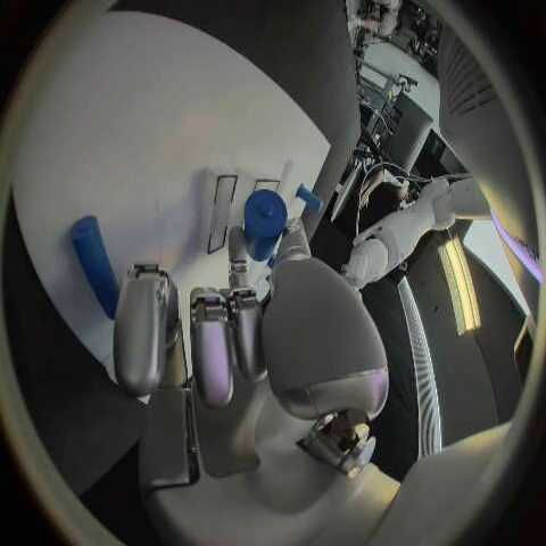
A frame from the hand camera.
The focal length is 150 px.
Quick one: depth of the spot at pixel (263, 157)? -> In camera coordinates, the spot at pixel (263, 157) has a depth of 13.2cm.
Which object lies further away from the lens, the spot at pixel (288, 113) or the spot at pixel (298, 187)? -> Comparing the spot at pixel (288, 113) with the spot at pixel (298, 187), the object at greater depth is the spot at pixel (298, 187).
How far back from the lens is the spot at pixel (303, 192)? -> From the viewpoint of this photo, the spot at pixel (303, 192) is 22.2cm away.
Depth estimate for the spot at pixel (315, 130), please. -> The depth of the spot at pixel (315, 130) is 18.0cm.
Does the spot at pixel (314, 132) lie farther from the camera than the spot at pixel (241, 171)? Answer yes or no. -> yes
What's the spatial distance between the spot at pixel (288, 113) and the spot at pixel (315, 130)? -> Measured in 3D, the distance from the spot at pixel (288, 113) to the spot at pixel (315, 130) is 8.7cm.
